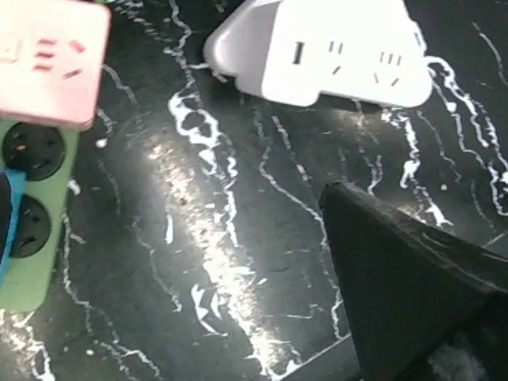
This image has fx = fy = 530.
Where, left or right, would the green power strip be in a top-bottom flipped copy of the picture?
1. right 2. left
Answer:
2
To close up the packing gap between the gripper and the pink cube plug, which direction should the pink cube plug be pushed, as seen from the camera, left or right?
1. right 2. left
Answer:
1
